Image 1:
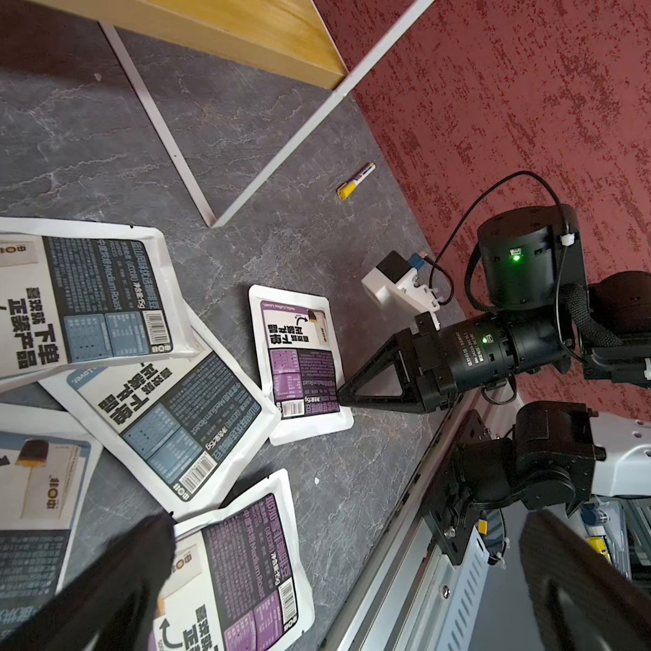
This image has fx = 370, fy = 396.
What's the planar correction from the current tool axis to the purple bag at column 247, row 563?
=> left: 6.2 cm, down: 14.0 cm
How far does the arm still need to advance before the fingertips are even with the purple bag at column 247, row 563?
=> 7.9 cm
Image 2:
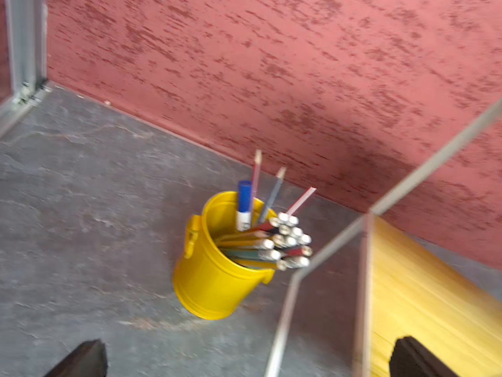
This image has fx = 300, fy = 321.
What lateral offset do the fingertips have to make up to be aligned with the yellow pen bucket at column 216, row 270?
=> left: 3.0 cm
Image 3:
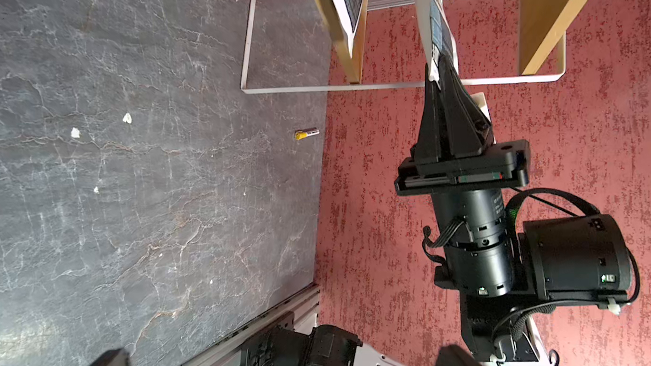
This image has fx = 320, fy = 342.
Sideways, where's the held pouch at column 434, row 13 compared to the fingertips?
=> right: 12.4 cm
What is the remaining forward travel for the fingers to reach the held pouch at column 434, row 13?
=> 22.9 cm
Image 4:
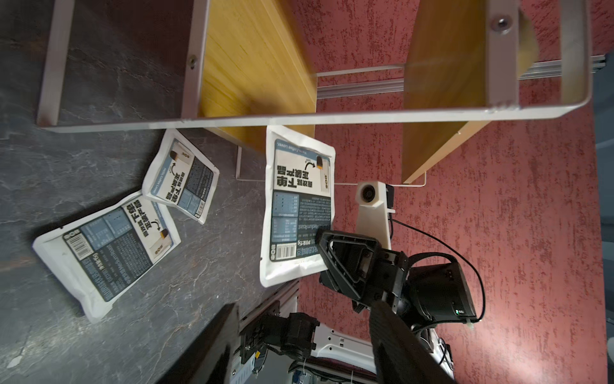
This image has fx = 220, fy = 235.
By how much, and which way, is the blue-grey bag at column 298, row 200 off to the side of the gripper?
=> left: 0.6 cm
